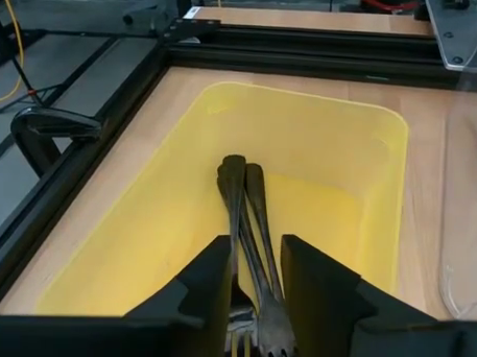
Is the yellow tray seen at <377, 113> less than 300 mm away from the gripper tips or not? yes
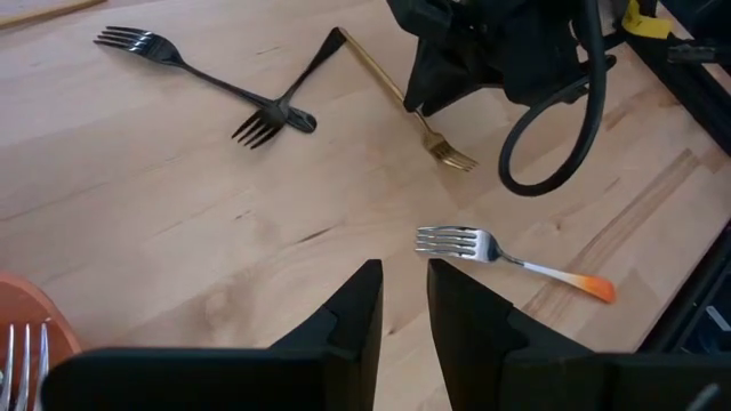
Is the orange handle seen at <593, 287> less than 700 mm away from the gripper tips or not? yes
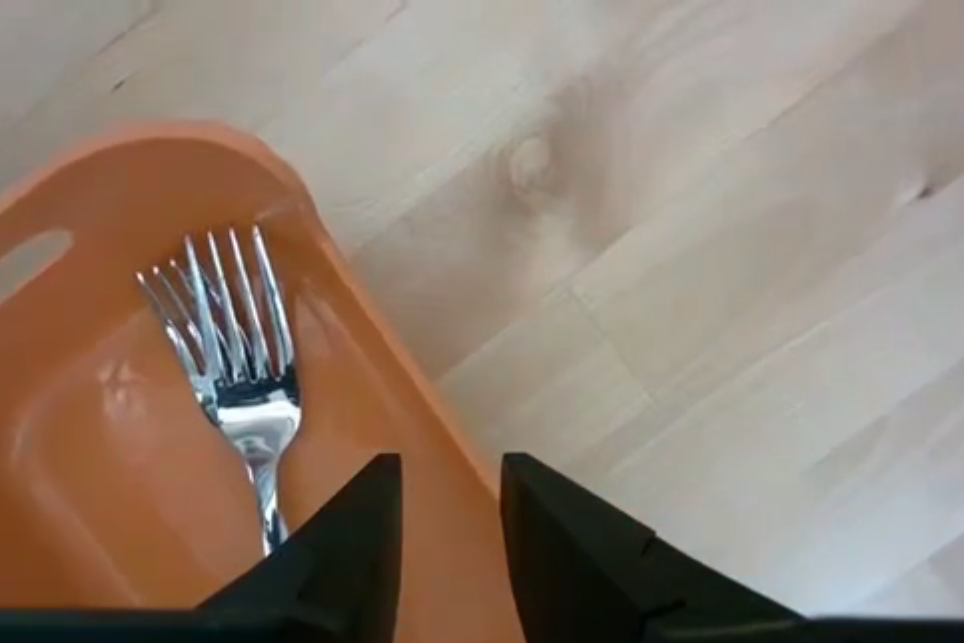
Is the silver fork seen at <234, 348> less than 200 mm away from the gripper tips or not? yes
